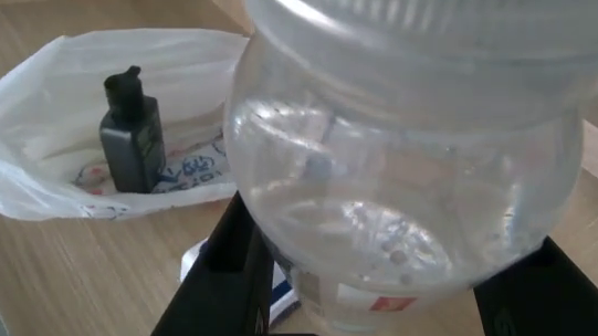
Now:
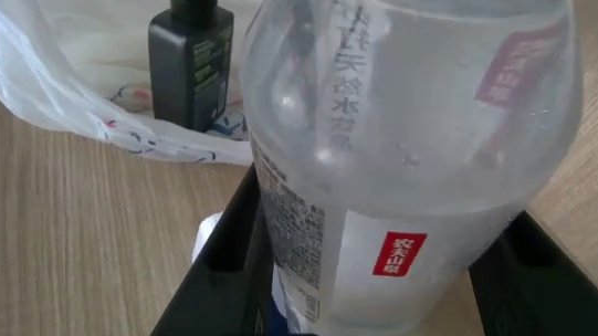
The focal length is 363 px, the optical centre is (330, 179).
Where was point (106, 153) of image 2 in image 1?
[88, 225]
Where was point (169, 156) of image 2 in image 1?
[138, 214]
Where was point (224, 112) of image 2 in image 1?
[166, 164]
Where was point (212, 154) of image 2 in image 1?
[171, 205]
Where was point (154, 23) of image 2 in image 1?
[103, 127]
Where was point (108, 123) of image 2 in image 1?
[90, 206]
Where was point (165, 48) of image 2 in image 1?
[116, 142]
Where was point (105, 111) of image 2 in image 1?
[87, 201]
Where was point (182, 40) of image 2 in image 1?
[128, 134]
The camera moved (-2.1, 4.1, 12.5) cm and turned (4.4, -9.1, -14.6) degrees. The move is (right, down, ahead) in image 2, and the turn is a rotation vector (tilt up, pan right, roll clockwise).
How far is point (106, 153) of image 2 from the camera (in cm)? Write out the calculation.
In image 1: (88, 225)
Lens distortion: small
Corrected for the turn = (88, 225) rotated by (-4.4, 9.1, 14.6) degrees = (156, 197)
Parallax in x = 156 - 106 = 50 px
Pixels from centre = 156 - 330 = -174 px
Depth = (focal length · move right - pixels from centre · move ahead) / parallax = (363 · (-2.1) - (-174) · 12.5) / 50 = (-762.3 - (-2175)) / 50 = 1412.7 / 50 = 28.3 cm
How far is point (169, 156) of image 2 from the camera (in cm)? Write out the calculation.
In image 1: (138, 214)
Lens distortion: small
Corrected for the turn = (138, 214) rotated by (-4.4, 9.1, 14.6) degrees = (200, 199)
Parallax in y = 199 - 156 = 43 px
Pixels from centre = 199 - 179 = 20 px
Depth = (focal length · move down - pixels from centre · move ahead) / parallax = (363 · 4.1 - 20 · 12.5) / 43 = (1488.3 - 250) / 43 = 1238.3 / 43 = 28.8 cm
